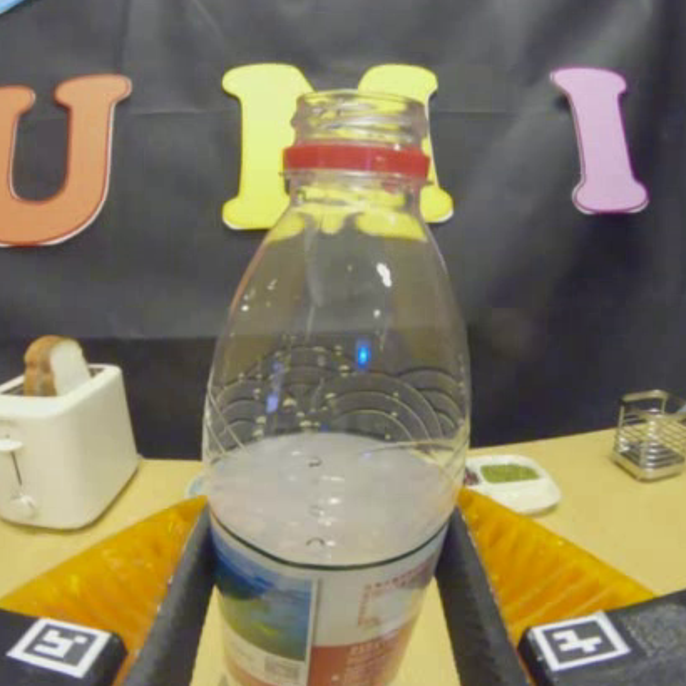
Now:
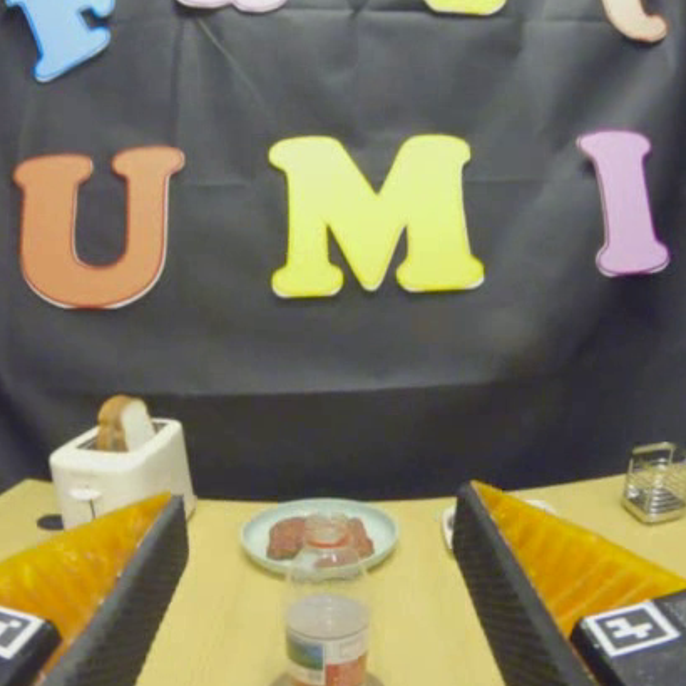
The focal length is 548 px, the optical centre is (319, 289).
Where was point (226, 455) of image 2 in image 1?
[167, 405]
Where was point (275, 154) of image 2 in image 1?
[229, 81]
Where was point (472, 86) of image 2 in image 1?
[440, 19]
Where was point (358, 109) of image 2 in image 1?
[320, 38]
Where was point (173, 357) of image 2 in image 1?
[112, 296]
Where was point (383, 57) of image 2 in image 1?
out of view
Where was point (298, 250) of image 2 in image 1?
[252, 179]
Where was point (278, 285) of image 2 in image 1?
[229, 216]
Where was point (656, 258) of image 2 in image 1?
[635, 198]
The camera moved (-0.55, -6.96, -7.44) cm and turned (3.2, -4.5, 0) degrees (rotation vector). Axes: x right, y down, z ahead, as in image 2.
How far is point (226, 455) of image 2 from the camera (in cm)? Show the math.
In image 1: (167, 405)
Lens distortion: too large to triangulate
Depth by eye ~ 84.1 cm
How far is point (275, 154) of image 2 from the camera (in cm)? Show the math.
In image 1: (229, 81)
Lens distortion: too large to triangulate
Depth by eye ~ 91.0 cm
